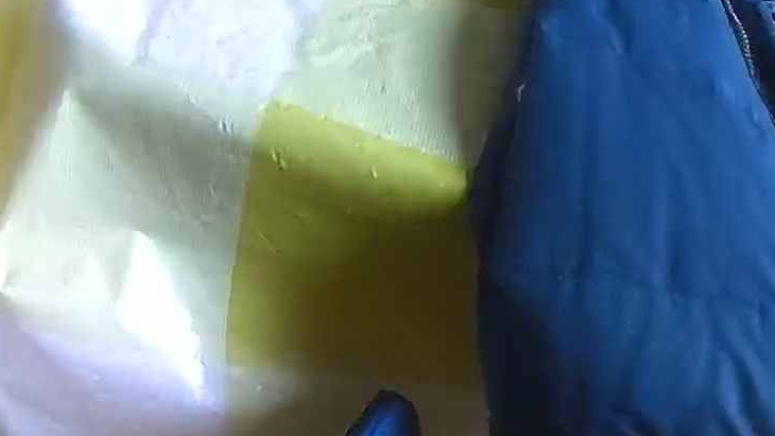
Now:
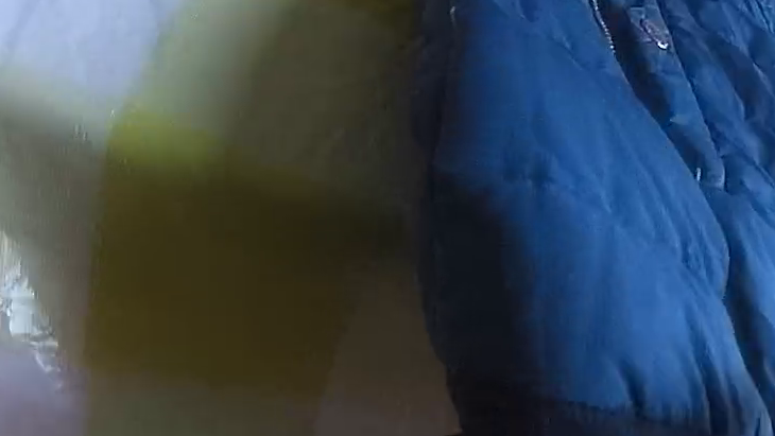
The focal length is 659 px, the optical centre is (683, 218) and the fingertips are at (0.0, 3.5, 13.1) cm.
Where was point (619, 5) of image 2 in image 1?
[749, 0]
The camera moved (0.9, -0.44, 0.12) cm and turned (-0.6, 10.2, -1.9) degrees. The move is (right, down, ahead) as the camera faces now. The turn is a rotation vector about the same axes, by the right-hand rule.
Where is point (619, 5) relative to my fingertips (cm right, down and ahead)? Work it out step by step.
In image 1: (749, 0)
Lens distortion: too large to triangulate
Depth ≈ 20.9 cm
Right of the camera ≈ -2.1 cm
Down from the camera ≈ -7.0 cm
From the fingertips = (right, down, depth) − fingertips = (-2.1, -7.0, 20.9) − (0.0, 3.5, 13.1) = (-2.1, -10.5, 7.8) cm
Would the fingertips close on that exact spot? no
